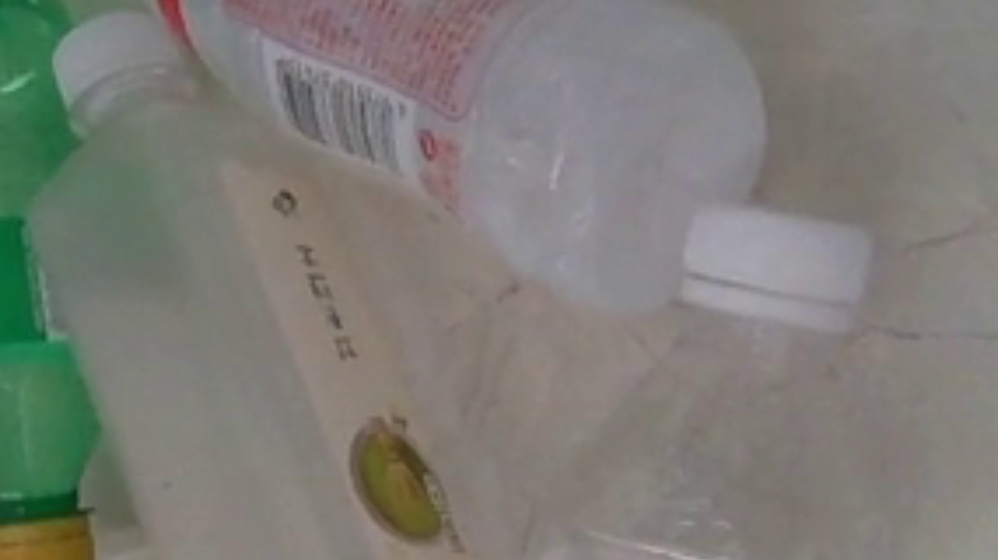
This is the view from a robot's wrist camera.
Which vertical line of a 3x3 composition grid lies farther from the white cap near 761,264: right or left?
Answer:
Left
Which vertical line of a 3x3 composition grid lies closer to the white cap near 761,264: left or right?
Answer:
Right
